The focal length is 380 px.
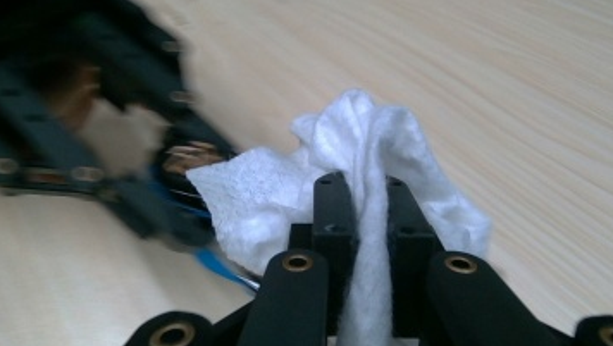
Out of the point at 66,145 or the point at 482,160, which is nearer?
the point at 66,145

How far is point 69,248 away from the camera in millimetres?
189

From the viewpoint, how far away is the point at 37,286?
0.583 ft

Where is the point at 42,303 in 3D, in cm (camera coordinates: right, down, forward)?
(-12.0, 5.9, 17.2)

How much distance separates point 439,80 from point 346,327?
8.71 inches

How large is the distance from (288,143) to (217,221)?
12.2cm

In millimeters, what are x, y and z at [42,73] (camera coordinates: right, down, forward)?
(-108, -41, 157)

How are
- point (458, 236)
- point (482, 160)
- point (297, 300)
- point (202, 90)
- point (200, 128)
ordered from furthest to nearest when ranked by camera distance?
point (202, 90)
point (482, 160)
point (200, 128)
point (458, 236)
point (297, 300)

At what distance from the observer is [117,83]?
16.1 cm

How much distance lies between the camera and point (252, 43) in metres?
0.288

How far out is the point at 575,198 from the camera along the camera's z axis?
0.637 feet

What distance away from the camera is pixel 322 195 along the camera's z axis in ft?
0.294

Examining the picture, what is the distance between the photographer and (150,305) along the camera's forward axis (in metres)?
0.170

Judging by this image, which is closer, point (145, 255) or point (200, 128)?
point (200, 128)

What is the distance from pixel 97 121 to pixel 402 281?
233 millimetres

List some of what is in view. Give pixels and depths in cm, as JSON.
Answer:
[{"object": "crumpled white wipe", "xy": [360, 154], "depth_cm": 10.2}]

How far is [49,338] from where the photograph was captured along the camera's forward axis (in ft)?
0.536

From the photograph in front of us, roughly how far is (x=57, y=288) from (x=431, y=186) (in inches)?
6.83
